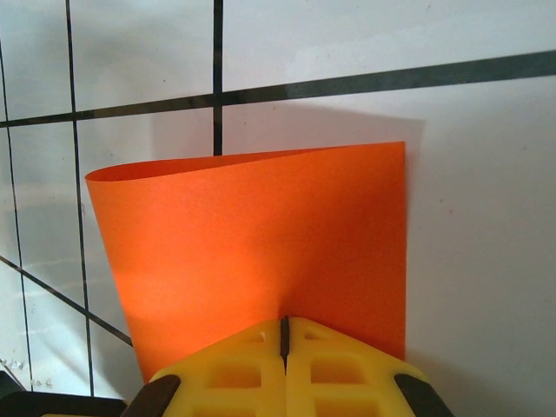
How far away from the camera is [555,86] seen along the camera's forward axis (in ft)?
0.183

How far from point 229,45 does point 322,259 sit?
0.216ft

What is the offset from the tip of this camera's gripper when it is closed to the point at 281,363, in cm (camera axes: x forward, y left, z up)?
(-2.6, 0.1, 0.5)

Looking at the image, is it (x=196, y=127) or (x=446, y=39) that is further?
(x=196, y=127)

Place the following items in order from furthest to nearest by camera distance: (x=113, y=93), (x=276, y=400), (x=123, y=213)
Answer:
(x=113, y=93)
(x=123, y=213)
(x=276, y=400)

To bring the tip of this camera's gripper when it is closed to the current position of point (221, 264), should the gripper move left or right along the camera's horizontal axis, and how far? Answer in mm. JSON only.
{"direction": "left", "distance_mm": 17}

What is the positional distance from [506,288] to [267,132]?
0.213 feet

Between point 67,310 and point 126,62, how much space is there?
14.4cm

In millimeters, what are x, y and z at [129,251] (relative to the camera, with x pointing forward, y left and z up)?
(102, 44, -12)

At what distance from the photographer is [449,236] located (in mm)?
68

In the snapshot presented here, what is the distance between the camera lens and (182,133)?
0.115 metres

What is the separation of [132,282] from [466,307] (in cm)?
9.2

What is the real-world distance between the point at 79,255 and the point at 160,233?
0.108 m

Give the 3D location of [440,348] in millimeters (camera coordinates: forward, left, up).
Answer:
(71, -34, -29)

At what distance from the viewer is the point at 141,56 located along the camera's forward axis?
0.408ft

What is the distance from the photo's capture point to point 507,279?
0.206 feet

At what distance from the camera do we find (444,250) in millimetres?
69

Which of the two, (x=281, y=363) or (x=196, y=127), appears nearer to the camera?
(x=281, y=363)

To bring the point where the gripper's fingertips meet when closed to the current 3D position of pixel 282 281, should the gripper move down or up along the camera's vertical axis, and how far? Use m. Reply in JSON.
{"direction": "up", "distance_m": 0.017}

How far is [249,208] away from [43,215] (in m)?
0.177

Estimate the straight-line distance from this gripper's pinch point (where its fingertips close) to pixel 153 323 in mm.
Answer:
45

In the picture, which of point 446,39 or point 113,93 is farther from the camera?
point 113,93

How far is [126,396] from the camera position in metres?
0.161

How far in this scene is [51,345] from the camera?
216 millimetres

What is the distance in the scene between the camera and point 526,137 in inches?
2.31

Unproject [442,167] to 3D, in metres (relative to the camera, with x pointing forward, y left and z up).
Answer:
(0.067, -0.033, 0.009)

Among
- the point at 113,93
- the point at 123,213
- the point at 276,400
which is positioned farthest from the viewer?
the point at 113,93
